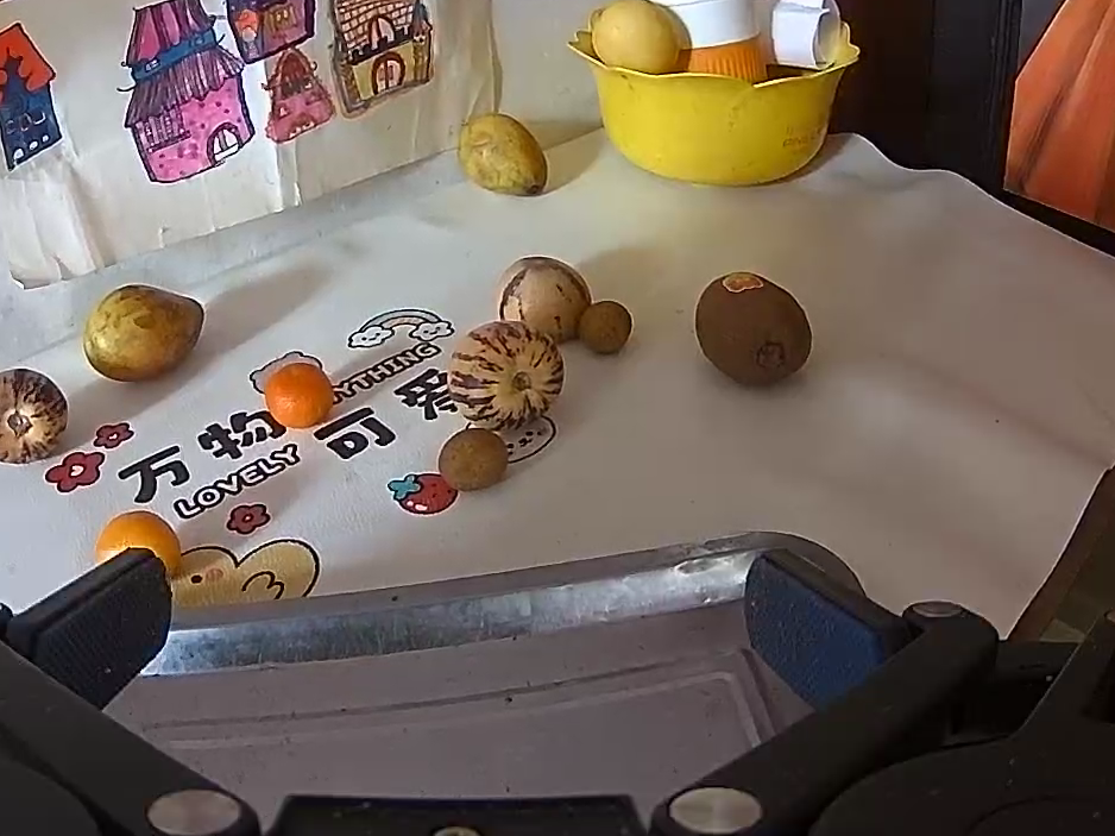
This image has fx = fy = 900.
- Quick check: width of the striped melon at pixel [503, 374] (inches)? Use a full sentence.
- Width-wise, the striped melon at pixel [503, 374] comes in at 2.1 inches.
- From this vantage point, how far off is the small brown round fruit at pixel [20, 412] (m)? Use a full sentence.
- The estimated depth of the small brown round fruit at pixel [20, 412] from the camera is 0.412 metres.
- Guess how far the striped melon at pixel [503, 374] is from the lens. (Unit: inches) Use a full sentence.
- From where the picture was taken, the striped melon at pixel [503, 374] is about 15.7 inches away.
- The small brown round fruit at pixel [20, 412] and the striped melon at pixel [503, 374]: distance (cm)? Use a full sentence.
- The small brown round fruit at pixel [20, 412] and the striped melon at pixel [503, 374] sit about 24.2 centimetres from each other.
